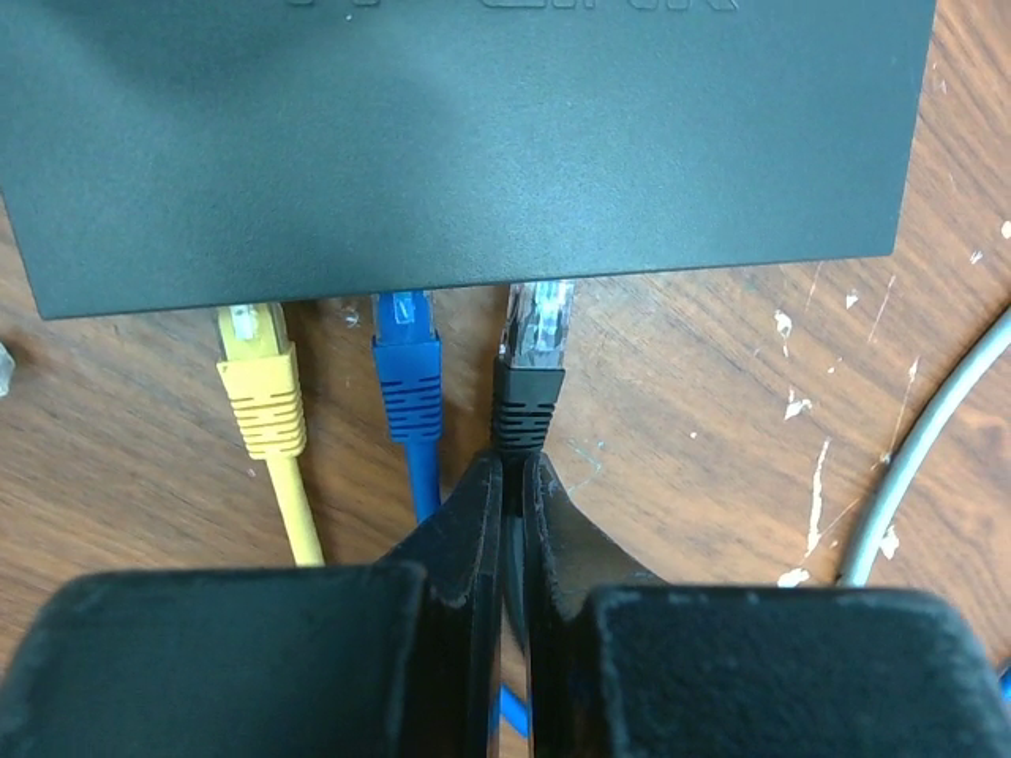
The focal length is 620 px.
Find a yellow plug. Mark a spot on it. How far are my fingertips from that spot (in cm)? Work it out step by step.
Where the fingertips would meet: at (512, 463), depth ≈ 14.9 cm
Yellow plug: at (258, 370), depth ≈ 12.0 cm
Ahead = object depth - fingertip depth = 12.0 - 14.9 = -2.9 cm
Right of the fingertips ≈ -4.9 cm
Down from the fingertips ≈ -2.1 cm
Straight-line distance = sqrt(ahead^2 + right^2 + down^2) = sqrt((-2.9)^2 + (-4.9)^2 + (-2.1)^2) = 6.1 cm
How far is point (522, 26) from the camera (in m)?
0.09
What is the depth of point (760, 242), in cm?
11.4
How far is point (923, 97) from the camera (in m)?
0.14
